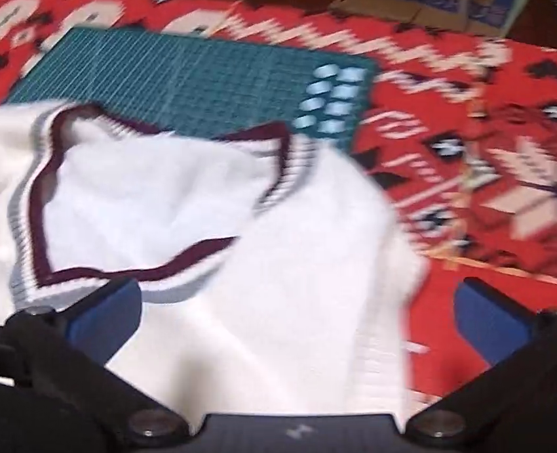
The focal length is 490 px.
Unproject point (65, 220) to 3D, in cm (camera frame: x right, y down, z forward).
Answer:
(-13.3, -0.1, 28.4)

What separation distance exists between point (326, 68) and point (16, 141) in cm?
23.7

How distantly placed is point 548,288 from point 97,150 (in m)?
0.29

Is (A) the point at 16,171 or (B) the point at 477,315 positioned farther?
(A) the point at 16,171

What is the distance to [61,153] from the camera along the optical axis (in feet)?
1.03

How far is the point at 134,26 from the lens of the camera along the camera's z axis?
413 millimetres

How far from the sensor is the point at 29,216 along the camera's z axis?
28.4cm

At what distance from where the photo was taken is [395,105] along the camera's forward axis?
0.32 meters

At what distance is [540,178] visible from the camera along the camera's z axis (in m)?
0.27

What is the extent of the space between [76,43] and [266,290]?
322 millimetres

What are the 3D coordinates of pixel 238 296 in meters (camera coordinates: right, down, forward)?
(-0.020, 0.035, 0.242)

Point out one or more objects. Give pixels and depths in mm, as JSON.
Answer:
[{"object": "green cutting mat", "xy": [199, 79], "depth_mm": 358}, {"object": "white sweater", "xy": [199, 256], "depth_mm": 259}, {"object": "red patterned blanket", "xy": [546, 203], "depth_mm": 262}]

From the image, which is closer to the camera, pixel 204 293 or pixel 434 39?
pixel 204 293

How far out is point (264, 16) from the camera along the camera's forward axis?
0.40 meters

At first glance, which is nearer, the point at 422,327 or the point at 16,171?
the point at 422,327

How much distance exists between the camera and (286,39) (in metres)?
0.38

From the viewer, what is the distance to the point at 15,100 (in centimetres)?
37.3

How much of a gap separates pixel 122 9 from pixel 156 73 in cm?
13.0
